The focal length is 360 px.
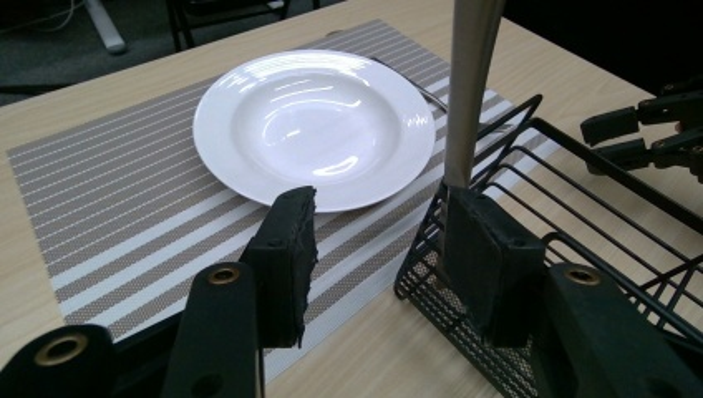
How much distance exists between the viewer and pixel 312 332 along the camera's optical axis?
0.241 m

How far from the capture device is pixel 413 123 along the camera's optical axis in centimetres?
33.2

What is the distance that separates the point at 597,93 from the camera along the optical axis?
1.435 ft

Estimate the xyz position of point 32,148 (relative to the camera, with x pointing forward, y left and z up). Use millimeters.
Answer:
(317, 284, 45)

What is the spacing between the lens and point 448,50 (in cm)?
47.1

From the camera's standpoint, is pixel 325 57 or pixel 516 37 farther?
pixel 516 37

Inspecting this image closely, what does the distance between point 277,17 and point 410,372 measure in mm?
1739

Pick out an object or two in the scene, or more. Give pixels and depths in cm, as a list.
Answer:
- knife (470, 82): 10.8 cm

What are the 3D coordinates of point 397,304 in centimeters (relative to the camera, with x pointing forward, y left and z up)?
(25.7, -3.2, -7.5)

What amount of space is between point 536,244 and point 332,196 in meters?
0.209

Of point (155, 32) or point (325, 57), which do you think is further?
point (155, 32)

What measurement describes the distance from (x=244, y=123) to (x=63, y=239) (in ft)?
0.546

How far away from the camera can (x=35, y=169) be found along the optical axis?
0.995 ft

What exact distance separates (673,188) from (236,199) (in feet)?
1.355

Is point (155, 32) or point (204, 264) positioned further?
point (155, 32)

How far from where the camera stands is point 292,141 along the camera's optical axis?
336 millimetres

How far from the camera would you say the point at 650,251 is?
30.1 centimetres

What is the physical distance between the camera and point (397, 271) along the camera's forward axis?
273mm
